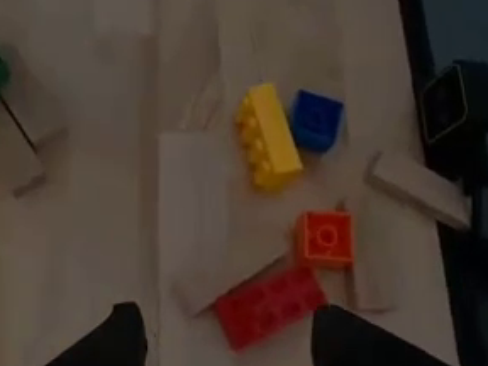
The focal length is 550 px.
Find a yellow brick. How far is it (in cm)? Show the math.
Location: (261, 126)
Opposite edges: (249, 90), (281, 186)
Apparent size = √((281 - 249)² + (186 - 90)²) = 101 px
True size ≈ 6.7 cm
Depth = focal length × true size / apparent size = 550 × 6.7 / 101 = 36.5 cm
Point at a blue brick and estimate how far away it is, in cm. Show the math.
Location: (319, 110)
Opposite edges: (305, 149), (323, 96)
Apparent size = √((323 - 305)² + (149 - 96)²) = 56 px
True size ≈ 3.9 cm
Depth = focal length × true size / apparent size = 550 × 3.9 / 56 = 38.3 cm
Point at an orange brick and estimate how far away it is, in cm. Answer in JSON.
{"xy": [326, 241], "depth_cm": 35.5}
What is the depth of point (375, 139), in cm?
40.1
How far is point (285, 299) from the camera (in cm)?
33.8
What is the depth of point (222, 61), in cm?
40.6
